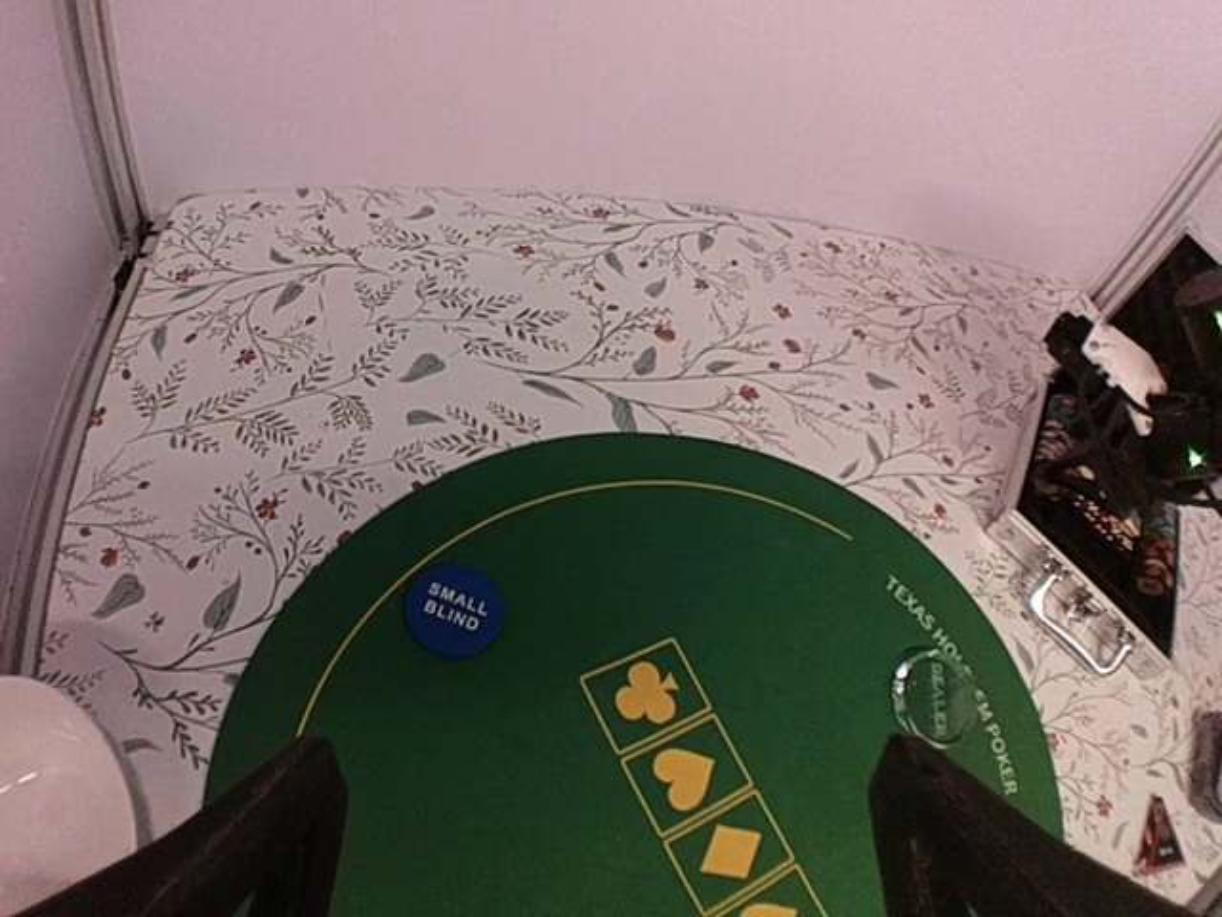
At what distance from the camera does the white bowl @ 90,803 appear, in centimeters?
The depth is 18.5 cm.
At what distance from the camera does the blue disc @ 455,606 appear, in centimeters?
The depth is 30.8 cm.
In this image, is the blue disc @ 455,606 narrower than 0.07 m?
Yes.
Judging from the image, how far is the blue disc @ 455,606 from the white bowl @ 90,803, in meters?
That's roughly 0.201 m.
